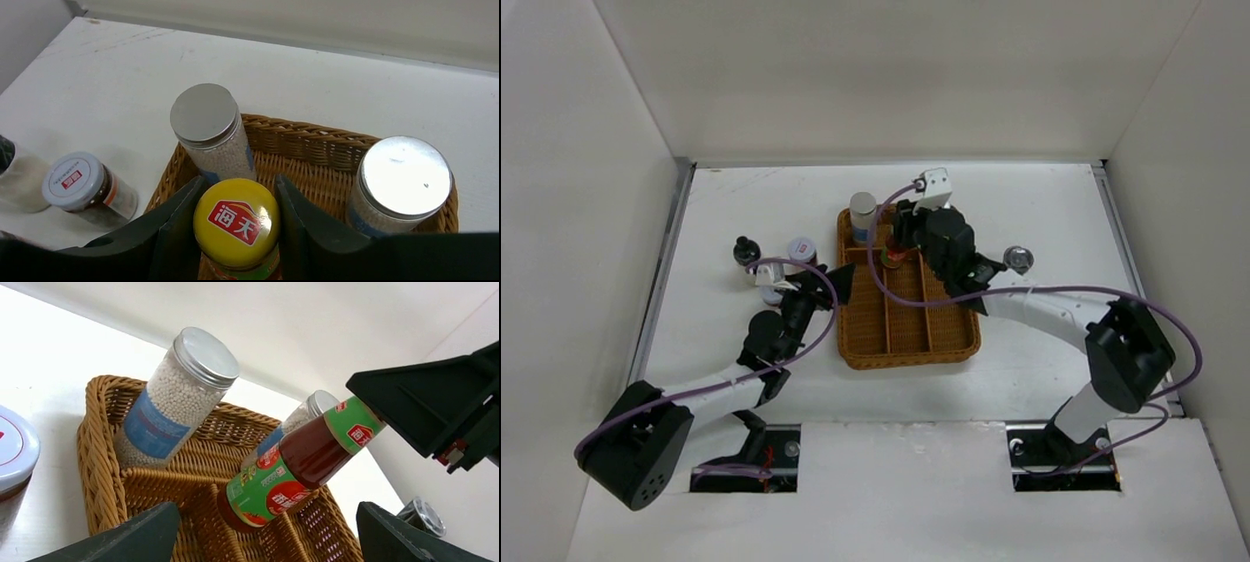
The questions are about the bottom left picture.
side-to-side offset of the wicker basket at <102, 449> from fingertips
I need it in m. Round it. It comes to 0.14 m to the left.
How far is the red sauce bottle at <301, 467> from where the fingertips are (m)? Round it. I estimate 0.11 m.
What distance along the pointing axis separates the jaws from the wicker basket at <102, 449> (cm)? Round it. Approximately 11 cm.
